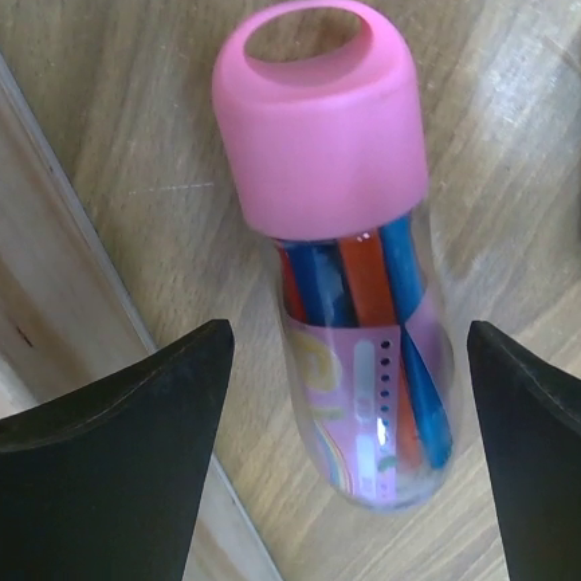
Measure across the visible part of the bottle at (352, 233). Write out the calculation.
True size ~ 13.5 cm
Endpoints: (291, 2), (423, 499)
Size in pixels = sqrt((423 - 291)**2 + (499 - 2)**2) = 514 px
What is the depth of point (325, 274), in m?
0.112
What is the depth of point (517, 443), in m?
0.101
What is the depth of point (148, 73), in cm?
12.8
